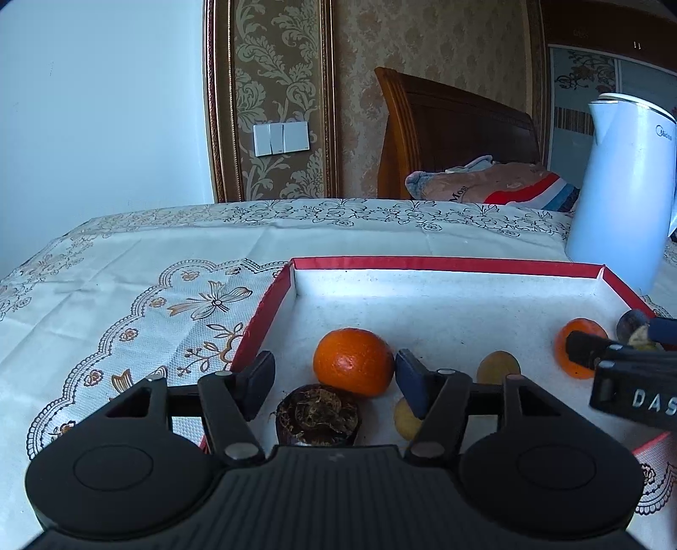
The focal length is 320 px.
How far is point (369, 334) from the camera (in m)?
0.161
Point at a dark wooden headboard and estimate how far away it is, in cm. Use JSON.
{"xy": [440, 127], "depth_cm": 115.8}
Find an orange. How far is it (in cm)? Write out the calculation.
Location: (351, 359)
Edges: (345, 390), (363, 330)
Apparent size = √((363 - 345)² + (390 - 330)²) = 63 px
True size ≈ 3.2 cm
Depth = focal length × true size / apparent size = 320 × 3.2 / 63 = 16.3 cm
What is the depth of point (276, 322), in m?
0.215
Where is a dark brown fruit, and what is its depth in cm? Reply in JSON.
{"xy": [318, 415], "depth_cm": 13.7}
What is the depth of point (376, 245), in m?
0.363
